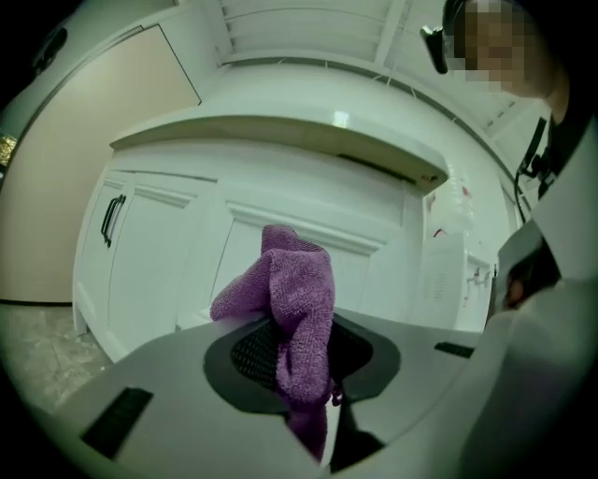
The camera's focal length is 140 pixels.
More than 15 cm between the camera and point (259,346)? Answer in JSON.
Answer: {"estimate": false}
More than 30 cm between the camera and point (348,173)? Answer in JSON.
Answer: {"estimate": false}
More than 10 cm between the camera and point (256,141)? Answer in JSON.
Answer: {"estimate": true}
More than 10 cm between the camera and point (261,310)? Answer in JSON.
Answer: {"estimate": false}
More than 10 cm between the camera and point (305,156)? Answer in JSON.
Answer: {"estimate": true}
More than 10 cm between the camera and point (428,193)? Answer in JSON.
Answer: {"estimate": true}
